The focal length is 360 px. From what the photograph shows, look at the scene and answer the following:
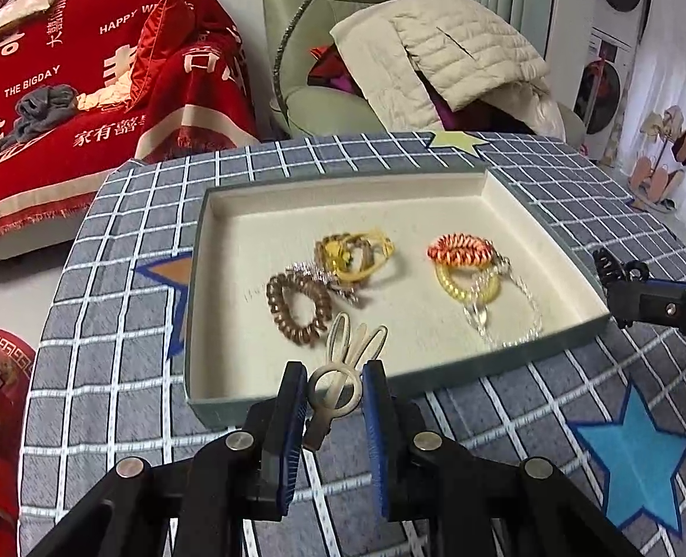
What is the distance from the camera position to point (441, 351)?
0.228m

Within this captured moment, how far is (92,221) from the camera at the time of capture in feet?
1.040

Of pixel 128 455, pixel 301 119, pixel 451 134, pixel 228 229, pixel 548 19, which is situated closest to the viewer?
pixel 128 455

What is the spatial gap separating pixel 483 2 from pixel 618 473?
165.2 cm

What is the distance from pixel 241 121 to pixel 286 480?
921 mm

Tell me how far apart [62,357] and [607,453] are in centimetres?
38.5

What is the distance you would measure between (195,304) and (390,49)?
73.0 cm

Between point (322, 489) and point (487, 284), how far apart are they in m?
0.187

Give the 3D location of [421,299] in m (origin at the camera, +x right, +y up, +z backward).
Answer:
(0.057, -0.015, -0.260)

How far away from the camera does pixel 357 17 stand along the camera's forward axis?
2.535ft

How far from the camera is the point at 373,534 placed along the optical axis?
0.148 metres

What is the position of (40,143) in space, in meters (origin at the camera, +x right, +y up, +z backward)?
(-0.912, 0.411, -0.752)

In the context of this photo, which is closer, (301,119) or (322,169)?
(322,169)

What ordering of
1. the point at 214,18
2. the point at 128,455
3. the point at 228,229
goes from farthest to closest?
the point at 214,18, the point at 228,229, the point at 128,455

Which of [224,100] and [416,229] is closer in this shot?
[416,229]

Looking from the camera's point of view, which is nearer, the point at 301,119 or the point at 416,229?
the point at 416,229

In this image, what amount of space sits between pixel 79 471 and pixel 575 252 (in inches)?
17.82

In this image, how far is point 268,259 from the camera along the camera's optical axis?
288 mm

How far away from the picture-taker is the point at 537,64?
0.716 metres

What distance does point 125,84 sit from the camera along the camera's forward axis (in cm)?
100.3

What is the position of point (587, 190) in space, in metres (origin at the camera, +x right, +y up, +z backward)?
(0.354, 0.127, -0.426)

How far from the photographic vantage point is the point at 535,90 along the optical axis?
773 mm

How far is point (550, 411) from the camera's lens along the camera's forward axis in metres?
0.197
